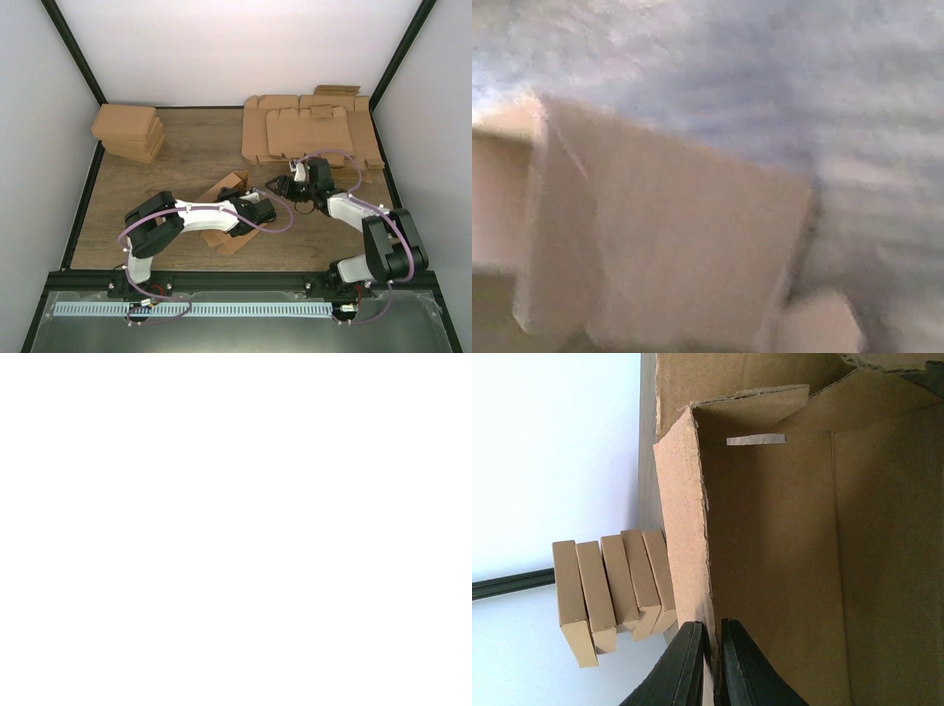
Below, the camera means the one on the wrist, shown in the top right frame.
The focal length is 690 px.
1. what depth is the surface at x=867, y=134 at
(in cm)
Around 19.5 cm.
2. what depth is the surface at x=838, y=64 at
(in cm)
Around 20.7 cm.
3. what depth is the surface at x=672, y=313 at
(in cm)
Around 18.0 cm.
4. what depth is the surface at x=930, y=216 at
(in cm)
Around 17.4 cm.
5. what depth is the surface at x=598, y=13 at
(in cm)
Around 33.1 cm.
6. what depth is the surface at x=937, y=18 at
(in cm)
Around 18.4 cm.
